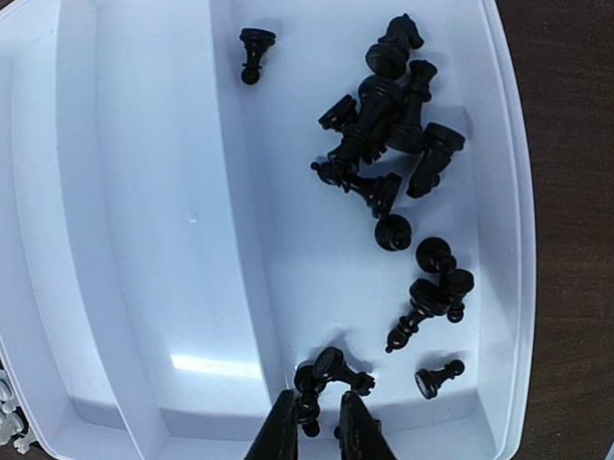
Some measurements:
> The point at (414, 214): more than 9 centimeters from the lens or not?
yep
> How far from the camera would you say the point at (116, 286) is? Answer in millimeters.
approximately 154 millimeters
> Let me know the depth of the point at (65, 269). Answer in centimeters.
approximately 16.0 centimeters
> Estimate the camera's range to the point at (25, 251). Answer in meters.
approximately 0.160 meters
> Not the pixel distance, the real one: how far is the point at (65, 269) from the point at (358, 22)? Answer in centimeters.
approximately 20.0 centimeters
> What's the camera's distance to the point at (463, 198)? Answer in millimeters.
approximately 139 millimeters
